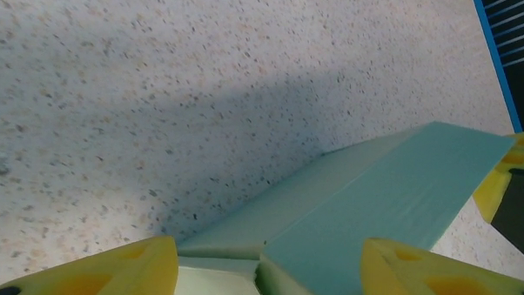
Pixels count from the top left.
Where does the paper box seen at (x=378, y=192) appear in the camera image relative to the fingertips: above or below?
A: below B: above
B
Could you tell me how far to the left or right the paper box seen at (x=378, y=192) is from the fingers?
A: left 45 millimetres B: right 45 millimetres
B
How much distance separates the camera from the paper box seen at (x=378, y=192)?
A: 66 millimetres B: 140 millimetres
B
